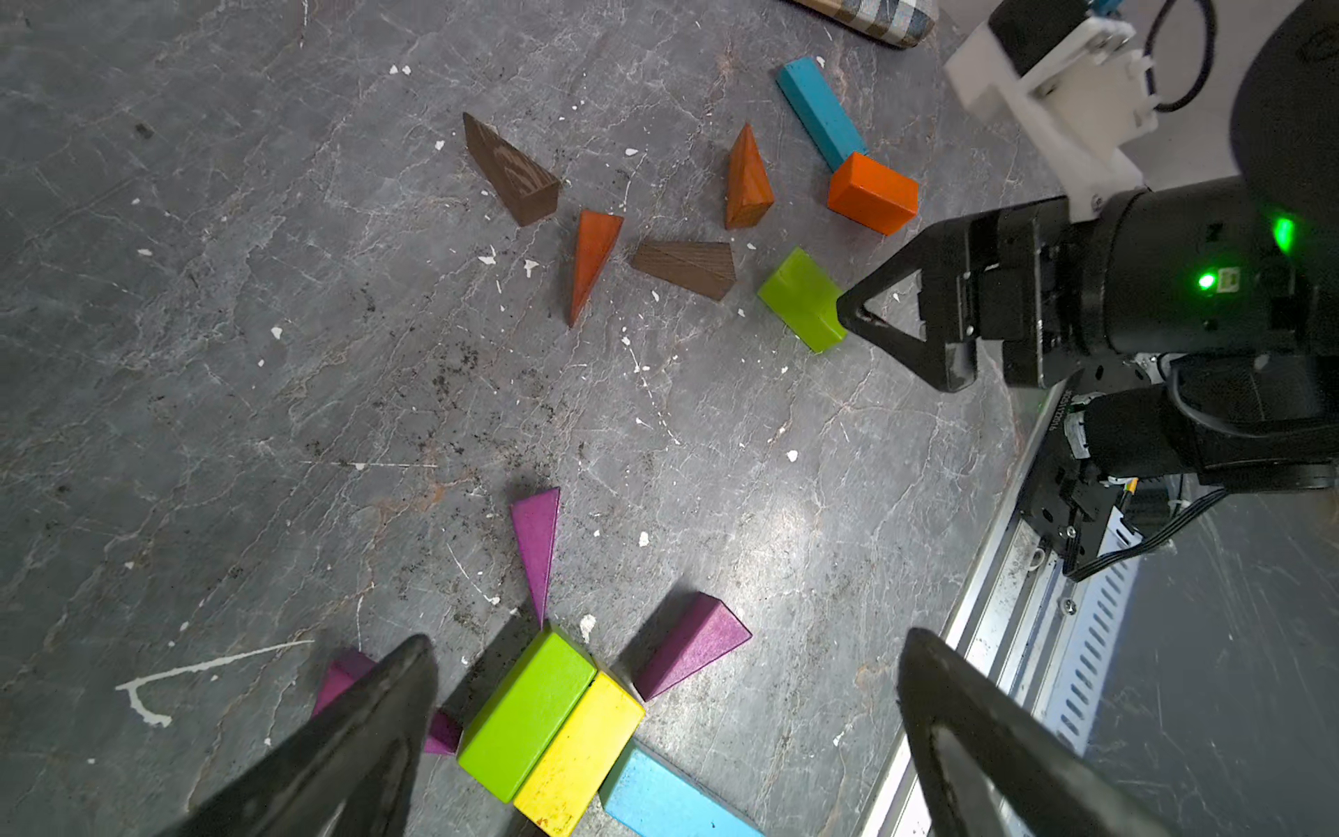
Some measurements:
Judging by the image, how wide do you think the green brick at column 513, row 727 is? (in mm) 32 millimetres wide.
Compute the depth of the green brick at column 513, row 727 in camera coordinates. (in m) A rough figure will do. Depth: 0.21 metres.
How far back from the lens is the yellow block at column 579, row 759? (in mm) Depth: 211 millimetres.
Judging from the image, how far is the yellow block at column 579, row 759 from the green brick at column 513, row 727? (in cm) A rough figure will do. ~3 centimetres
